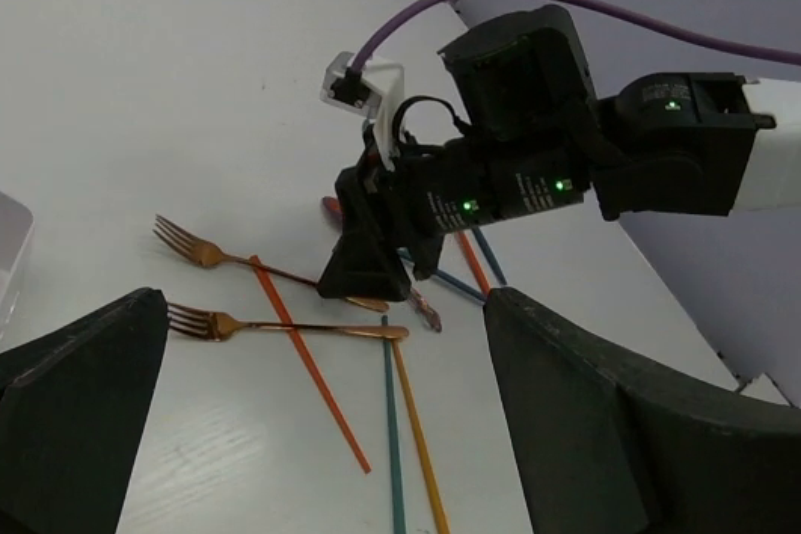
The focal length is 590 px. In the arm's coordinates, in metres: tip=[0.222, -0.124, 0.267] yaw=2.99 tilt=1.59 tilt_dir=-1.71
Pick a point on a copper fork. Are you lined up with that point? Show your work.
Copper fork: pixel (202, 252)
Where the gripper would land if lowered straight down: (123, 529)
Gap right in the picture ≈ 0.013 m
Gap up in the picture ≈ 0.195 m
Picture right, in the arm's axes = (cos(yaw), sin(yaw)) = (cos(2.99), sin(2.99)) = (-0.989, 0.151)
Picture up, in the arm's axes = (-sin(yaw), cos(yaw)) = (-0.151, -0.989)
Move = gap right · picture right + gap up · picture up = 0.013 · (-0.989, 0.151) + 0.195 · (-0.151, -0.989) = (-0.042, -0.191) m
Target = tip + move = (0.222, -0.124) + (-0.042, -0.191) = (0.180, -0.315) m
Distance to move = √((-0.042)² + (-0.191)²) = 0.196 m
Lined up (within 0.02 m)? 0.196 ≥ 0.02, so no
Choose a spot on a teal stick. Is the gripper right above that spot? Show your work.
Teal stick: pixel (388, 343)
Where the gripper would land if lowered straight down: (123, 529)
Gap right in the picture ≈ 0.182 m
Gap up in the picture ≈ 0.164 m
Picture right, in the arm's axes = (cos(yaw), sin(yaw)) = (cos(2.99), sin(2.99)) = (-0.989, 0.151)
Picture up, in the arm's axes = (-sin(yaw), cos(yaw)) = (-0.151, -0.989)
Move = gap right · picture right + gap up · picture up = 0.182 · (-0.989, 0.151) + 0.164 · (-0.151, -0.989) = (-0.205, -0.135) m
Target = tip + move = (0.222, -0.124) + (-0.205, -0.135) = (0.017, -0.259) m
Distance to move = √((-0.205)² + (-0.135)²) = 0.245 m
Lined up (within 0.02 m)? 0.245 ≥ 0.02, so no
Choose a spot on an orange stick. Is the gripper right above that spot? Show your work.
Orange stick: pixel (263, 275)
Where the gripper would land if lowered straight down: (123, 529)
Gap right in the picture ≈ 0.065 m
Gap up in the picture ≈ 0.195 m
Picture right, in the arm's axes = (cos(yaw), sin(yaw)) = (cos(2.99), sin(2.99)) = (-0.989, 0.151)
Picture up, in the arm's axes = (-sin(yaw), cos(yaw)) = (-0.151, -0.989)
Move = gap right · picture right + gap up · picture up = 0.065 · (-0.989, 0.151) + 0.195 · (-0.151, -0.989) = (-0.094, -0.183) m
Target = tip + move = (0.222, -0.124) + (-0.094, -0.183) = (0.128, -0.307) m
Distance to move = √((-0.094)² + (-0.183)²) = 0.206 m
Lined up (within 0.02 m)? 0.206 ≥ 0.02, so no
